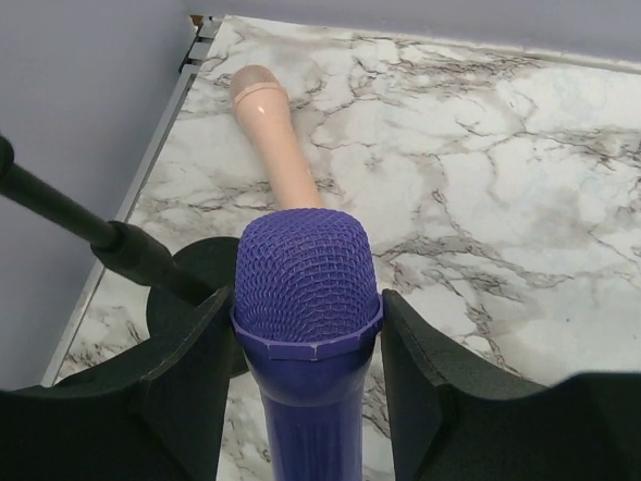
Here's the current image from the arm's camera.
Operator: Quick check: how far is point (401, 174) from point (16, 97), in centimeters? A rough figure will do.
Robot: About 29 centimeters.
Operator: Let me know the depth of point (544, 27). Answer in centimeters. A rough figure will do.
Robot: About 37 centimeters.
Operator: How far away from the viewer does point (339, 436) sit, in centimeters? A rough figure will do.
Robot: About 15 centimeters.
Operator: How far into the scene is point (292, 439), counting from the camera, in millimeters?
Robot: About 145 millimeters.
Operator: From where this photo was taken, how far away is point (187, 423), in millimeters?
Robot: About 94 millimeters.
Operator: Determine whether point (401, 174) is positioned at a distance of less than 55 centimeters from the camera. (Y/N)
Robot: Y.
